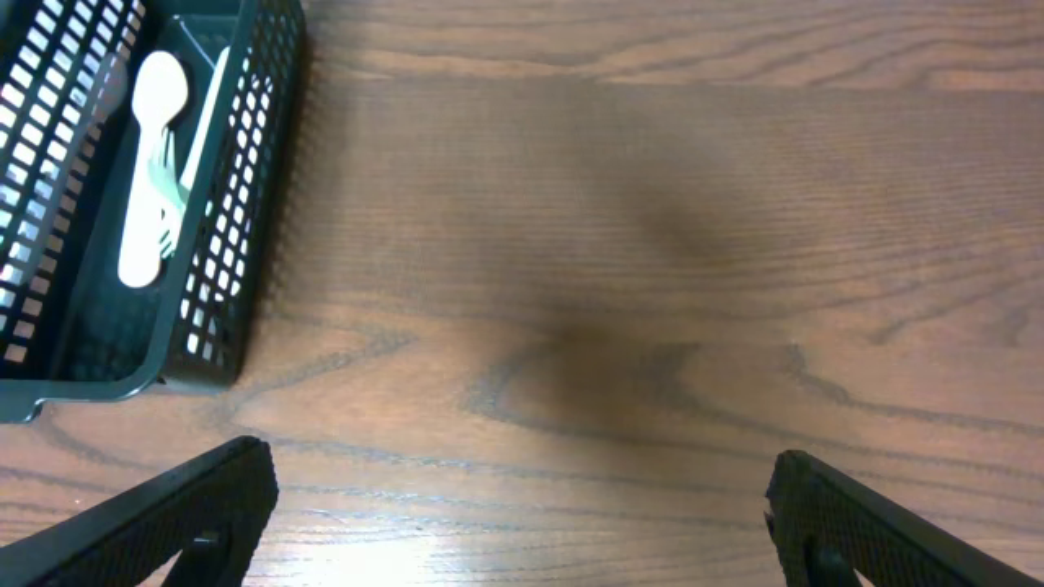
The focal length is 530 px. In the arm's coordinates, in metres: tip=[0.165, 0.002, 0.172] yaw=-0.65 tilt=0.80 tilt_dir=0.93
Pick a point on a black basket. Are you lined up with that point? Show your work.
Black basket: pixel (100, 339)
Going straight down, the gripper lands at: (521, 494)
Offset right in the image: about -0.232 m
Offset up in the image: about 0.076 m
Image right, in the arm's axes = (cos(yaw), sin(yaw)) = (cos(-0.65), sin(-0.65)) = (0.796, -0.605)
Image up, in the arm's axes = (-sin(yaw), cos(yaw)) = (0.605, 0.796)
Move = offset right * image right + offset up * image up = -0.232 * (0.796, -0.605) + 0.076 * (0.605, 0.796) = (-0.139, 0.201) m
Target = tip + move = (0.165, 0.002) + (-0.139, 0.201) = (0.026, 0.203) m
Distance to move = sqrt((-0.139)^2 + 0.201^2) = 0.244 m
Lined up (within 0.02 m)? 0.244 >= 0.02, so no
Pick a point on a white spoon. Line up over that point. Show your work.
White spoon: pixel (160, 87)
Going straight down, the gripper lands at: (521, 494)
Offset right in the image: about -0.231 m
Offset up in the image: about 0.240 m
Image right, in the arm's axes = (cos(yaw), sin(yaw)) = (cos(-0.65), sin(-0.65)) = (0.796, -0.605)
Image up, in the arm's axes = (-sin(yaw), cos(yaw)) = (0.605, 0.796)
Move = offset right * image right + offset up * image up = -0.231 * (0.796, -0.605) + 0.240 * (0.605, 0.796) = (-0.039, 0.331) m
Target = tip + move = (0.165, 0.002) + (-0.039, 0.331) = (0.126, 0.333) m
Distance to move = sqrt((-0.039)^2 + 0.331^2) = 0.333 m
Lined up before moving (within 0.02 m)? 0.333 >= 0.02, so no
